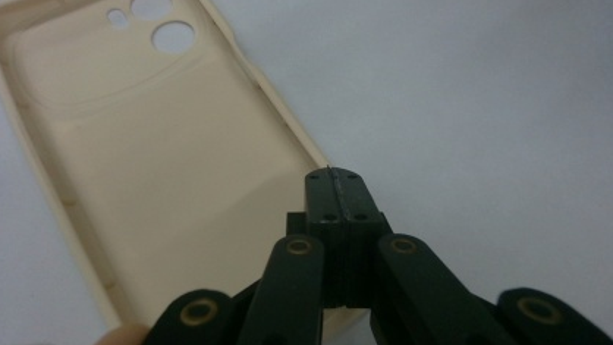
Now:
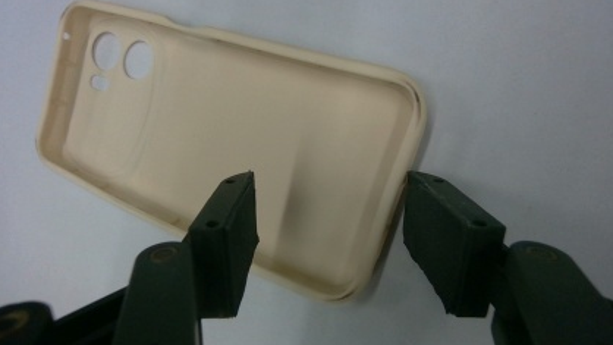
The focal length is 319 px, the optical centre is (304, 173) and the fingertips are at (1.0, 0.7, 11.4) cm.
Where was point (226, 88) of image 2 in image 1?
[233, 124]
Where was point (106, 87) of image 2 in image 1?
[120, 28]
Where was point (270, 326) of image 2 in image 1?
out of view
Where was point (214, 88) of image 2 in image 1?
[222, 116]
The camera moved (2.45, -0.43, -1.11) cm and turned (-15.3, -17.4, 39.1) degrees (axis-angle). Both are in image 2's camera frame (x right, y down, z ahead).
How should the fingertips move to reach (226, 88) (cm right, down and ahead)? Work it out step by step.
Same point in image 1: (233, 124)
Lens distortion: small
Corrected for the turn = (233, 124) rotated by (15.3, 17.4, -39.1) degrees = (279, 67)
Disparity in x = 279 - 226 = 53 px
Pixels from centre = 279 - 304 = -25 px
Depth = (focal length * move right - pixels from centre * move ahead) / disparity = (319 * 2.45 - (-25) * (-1.11)) / 53 = (781.55 - 27.75) / 53 = 753.8 / 53 = 14.2 cm
Right of the camera = (x - centre x) * depth / focal length = (226 - 304) * 14.2 / 319 = -3.5 cm
Down from the camera = (y - centre y) * depth / focal length = (88 - 173) * 14.2 / 319 = -3.8 cm
From the fingertips = (right, down, depth) - fingertips = (-3.5, -3.8, 14.2) - (1.0, 0.7, 11.4) = (-4.5, -4.5, 2.8) cm
If I closed now, would that point be between the fingertips? no
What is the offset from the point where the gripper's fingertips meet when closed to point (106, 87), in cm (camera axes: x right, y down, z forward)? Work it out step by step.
Same point in image 1: (120, 28)
Lens distortion: small
Corrected for the turn = (120, 28) rotated by (15.3, 17.4, -39.1) degrees = (144, 70)
Disparity in x = 144 - 106 = 38 px
Pixels from centre = 144 - 304 = -160 px
Depth = (focal length * move right - pixels from centre * move ahead) / disparity = (319 * 2.45 - (-160) * (-1.11)) / 38 = (781.55 - 177.6) / 38 = 603.95 / 38 = 15.9 cm
Right of the camera = (x - centre x) * depth / focal length = (106 - 304) * 15.9 / 319 = -9.9 cm
Down from the camera = (y - centre y) * depth / focal length = (87 - 173) * 15.9 / 319 = -4.3 cm
From the fingertips = (right, down, depth) - fingertips = (-9.9, -4.3, 15.9) - (1.0, 0.7, 11.4) = (-10.9, -5.0, 4.5) cm
If I closed now, would that point be between the fingertips? no
